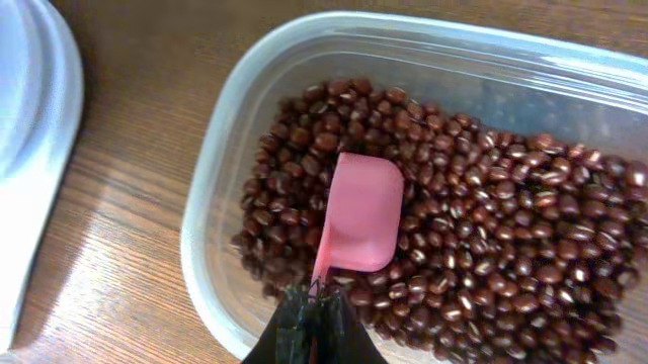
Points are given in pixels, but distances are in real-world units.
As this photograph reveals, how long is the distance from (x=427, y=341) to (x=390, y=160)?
0.068m

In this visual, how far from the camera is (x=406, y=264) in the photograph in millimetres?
122

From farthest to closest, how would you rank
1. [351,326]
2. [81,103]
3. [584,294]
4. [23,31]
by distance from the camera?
[81,103], [23,31], [584,294], [351,326]

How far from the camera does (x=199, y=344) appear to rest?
0.596ft

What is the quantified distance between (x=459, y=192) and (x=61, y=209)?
0.765 ft

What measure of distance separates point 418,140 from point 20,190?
217mm

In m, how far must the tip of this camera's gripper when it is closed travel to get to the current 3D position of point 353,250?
0.026

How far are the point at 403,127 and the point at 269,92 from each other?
5.2 centimetres

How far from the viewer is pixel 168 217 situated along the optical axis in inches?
7.56

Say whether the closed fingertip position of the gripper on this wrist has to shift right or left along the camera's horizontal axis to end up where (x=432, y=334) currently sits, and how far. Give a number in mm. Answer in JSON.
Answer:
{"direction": "right", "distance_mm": 41}

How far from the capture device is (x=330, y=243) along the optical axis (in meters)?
0.114

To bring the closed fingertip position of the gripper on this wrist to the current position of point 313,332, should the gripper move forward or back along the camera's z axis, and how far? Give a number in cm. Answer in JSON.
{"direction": "back", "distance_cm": 2.2}

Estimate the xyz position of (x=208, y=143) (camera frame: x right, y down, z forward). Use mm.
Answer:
(-38, -13, 109)

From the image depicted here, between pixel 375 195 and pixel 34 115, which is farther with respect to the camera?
pixel 34 115

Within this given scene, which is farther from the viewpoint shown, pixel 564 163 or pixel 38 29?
pixel 38 29

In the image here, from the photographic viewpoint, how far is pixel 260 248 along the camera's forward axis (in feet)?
0.399

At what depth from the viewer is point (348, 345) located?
61mm

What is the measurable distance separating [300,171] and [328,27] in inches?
1.97

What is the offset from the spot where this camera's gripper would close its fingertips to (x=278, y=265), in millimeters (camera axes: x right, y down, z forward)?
(-15, -4, 26)

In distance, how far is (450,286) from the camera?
0.119 meters

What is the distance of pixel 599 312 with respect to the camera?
0.110 meters

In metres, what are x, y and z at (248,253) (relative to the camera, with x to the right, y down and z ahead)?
(-0.027, 0.027, 0.122)

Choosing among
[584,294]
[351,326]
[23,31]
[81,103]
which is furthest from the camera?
[81,103]

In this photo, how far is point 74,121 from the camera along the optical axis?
19.4cm

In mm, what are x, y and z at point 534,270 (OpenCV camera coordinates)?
(77, 32, 117)

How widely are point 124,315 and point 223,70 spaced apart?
157 mm

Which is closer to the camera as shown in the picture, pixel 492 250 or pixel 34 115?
pixel 492 250
